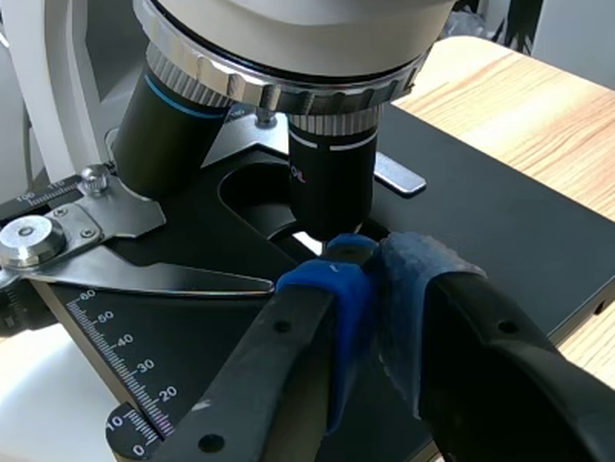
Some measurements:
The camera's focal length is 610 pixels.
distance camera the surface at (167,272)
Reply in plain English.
Depth: 0.159 meters.

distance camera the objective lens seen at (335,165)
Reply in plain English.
Depth: 0.143 meters.

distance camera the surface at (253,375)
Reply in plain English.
Depth: 0.083 meters.

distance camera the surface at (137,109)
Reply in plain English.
Depth: 0.147 meters.

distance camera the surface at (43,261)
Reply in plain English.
Depth: 0.162 meters.

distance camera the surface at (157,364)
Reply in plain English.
Depth: 0.138 meters.

